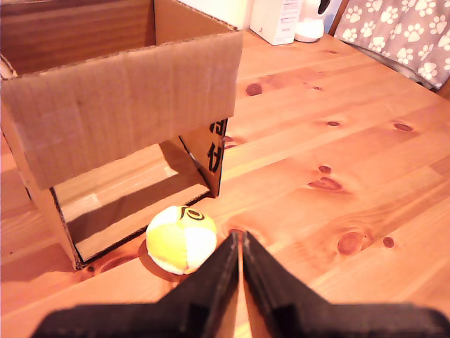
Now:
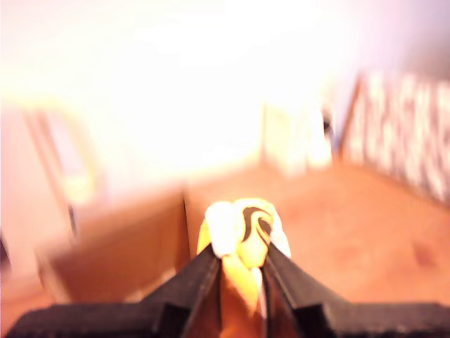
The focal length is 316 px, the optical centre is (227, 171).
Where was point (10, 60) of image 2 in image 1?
out of view
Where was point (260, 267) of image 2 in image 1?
moved
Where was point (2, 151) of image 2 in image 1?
out of view
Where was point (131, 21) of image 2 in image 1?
out of view
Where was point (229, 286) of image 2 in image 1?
moved
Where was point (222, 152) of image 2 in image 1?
out of view
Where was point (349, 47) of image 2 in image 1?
out of view
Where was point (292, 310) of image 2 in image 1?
on the gripper
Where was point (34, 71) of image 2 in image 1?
out of view
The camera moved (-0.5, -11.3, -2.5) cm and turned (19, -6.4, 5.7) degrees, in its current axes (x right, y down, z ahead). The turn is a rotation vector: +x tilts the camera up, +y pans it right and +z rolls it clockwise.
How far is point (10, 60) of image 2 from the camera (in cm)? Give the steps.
Same point in image 1: out of view, so can't triangulate
Depth ≈ 43.3 cm
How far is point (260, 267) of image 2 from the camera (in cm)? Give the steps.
Same point in image 1: it moved, so can't triangulate
Depth ≈ 10.3 cm
